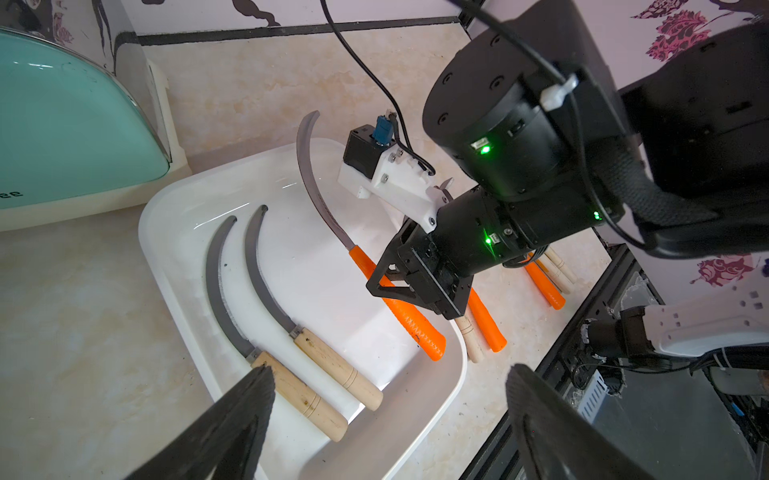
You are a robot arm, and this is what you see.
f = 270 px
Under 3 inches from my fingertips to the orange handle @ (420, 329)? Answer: no
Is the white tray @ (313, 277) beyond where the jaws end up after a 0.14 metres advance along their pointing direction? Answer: yes
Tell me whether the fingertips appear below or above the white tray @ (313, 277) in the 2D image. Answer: In the 2D image, the fingertips are below the white tray @ (313, 277).
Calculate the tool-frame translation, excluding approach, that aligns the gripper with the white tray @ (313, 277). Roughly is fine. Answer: The sideways and vertical offset from the gripper's axis to the white tray @ (313, 277) is 0.10 metres to the left and 0.13 metres down.
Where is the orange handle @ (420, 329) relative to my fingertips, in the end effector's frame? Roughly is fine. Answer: It's 0.03 metres to the right, 0.12 metres down and 0.14 metres forward in the gripper's frame.
